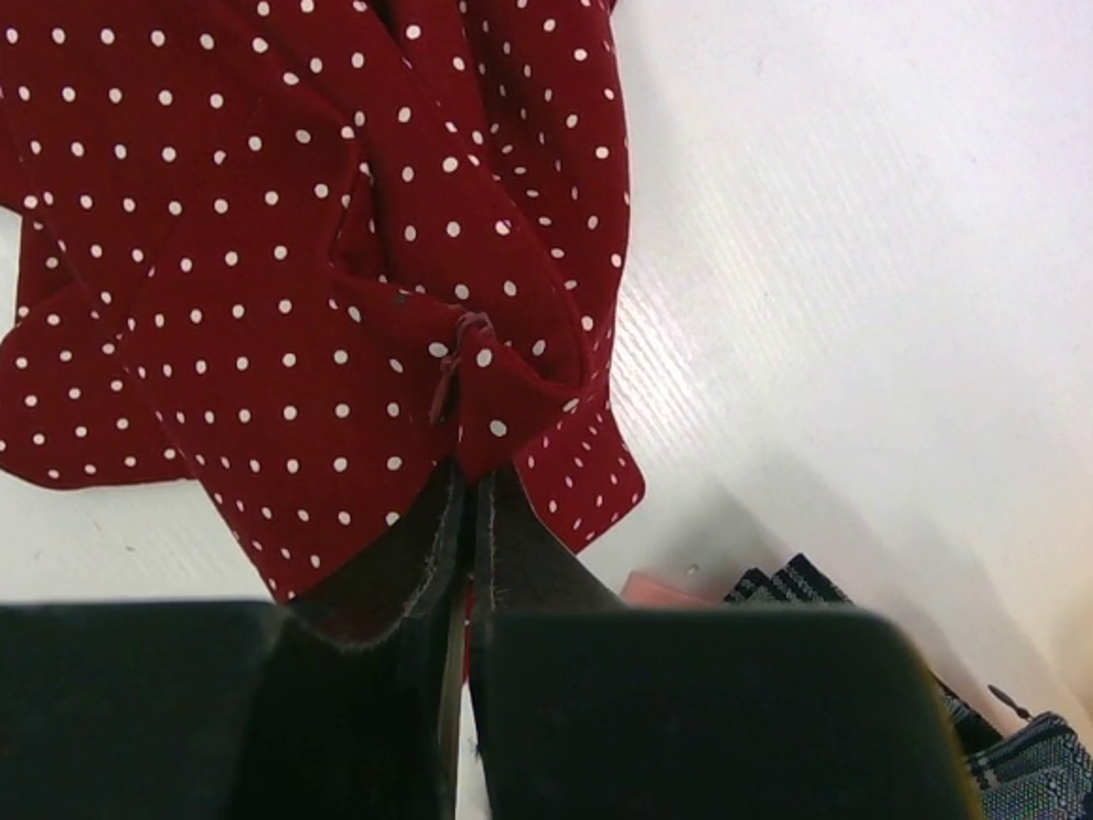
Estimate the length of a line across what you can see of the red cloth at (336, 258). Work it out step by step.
True size ≈ 18.1 cm
Endpoints: (21, 258), (621, 258)
Apparent size = 621 - 21 = 600 px
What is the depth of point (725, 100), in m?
0.242
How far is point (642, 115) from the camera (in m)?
0.241
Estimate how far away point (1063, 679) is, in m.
0.293
